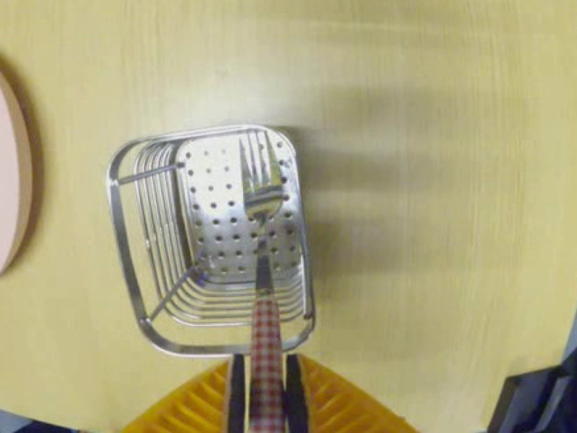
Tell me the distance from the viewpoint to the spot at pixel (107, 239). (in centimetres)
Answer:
Around 26.6 centimetres
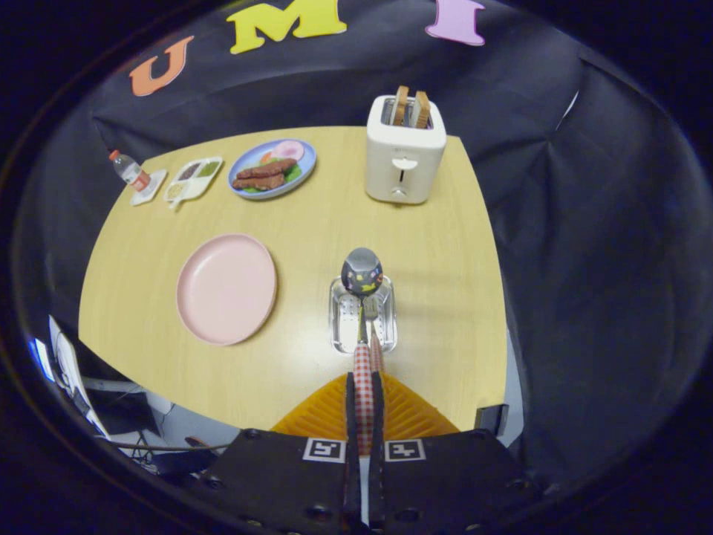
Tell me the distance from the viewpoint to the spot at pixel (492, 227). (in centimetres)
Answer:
Around 96.1 centimetres
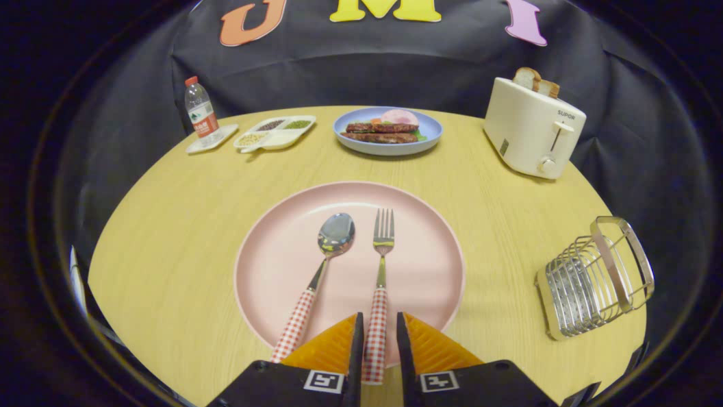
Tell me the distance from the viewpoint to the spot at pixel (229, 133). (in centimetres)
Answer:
Around 45.7 centimetres
